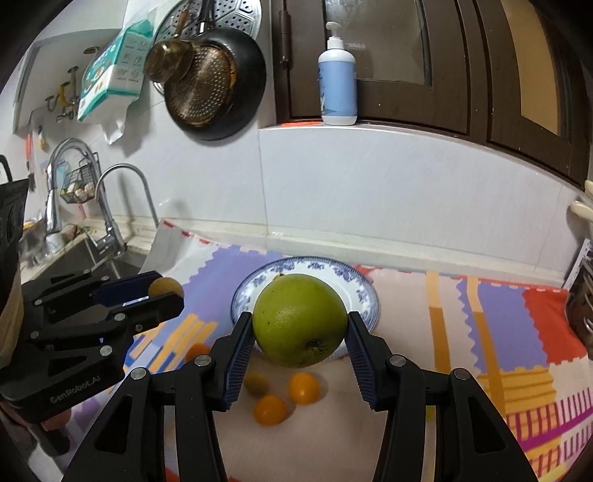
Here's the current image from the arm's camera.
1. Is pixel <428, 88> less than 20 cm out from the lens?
No.
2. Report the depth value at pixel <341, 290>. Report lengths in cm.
Looks like 35.8 cm.
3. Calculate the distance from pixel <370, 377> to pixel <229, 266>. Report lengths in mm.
It's about 399 mm.
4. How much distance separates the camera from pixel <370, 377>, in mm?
Somewhere near 69 mm.
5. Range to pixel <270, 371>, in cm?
I'd say 24.7 cm.
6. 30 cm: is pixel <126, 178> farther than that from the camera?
Yes.
